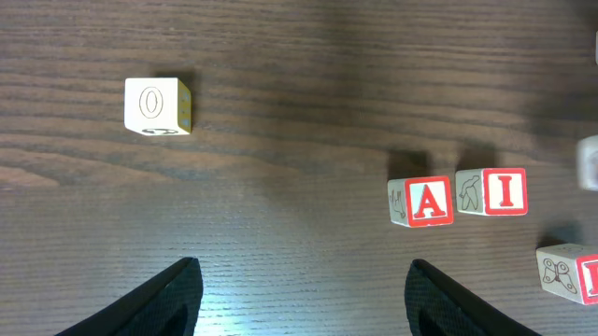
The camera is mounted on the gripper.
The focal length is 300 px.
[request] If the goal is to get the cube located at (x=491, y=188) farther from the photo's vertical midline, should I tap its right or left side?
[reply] left
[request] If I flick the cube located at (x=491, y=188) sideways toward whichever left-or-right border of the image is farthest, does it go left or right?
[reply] left
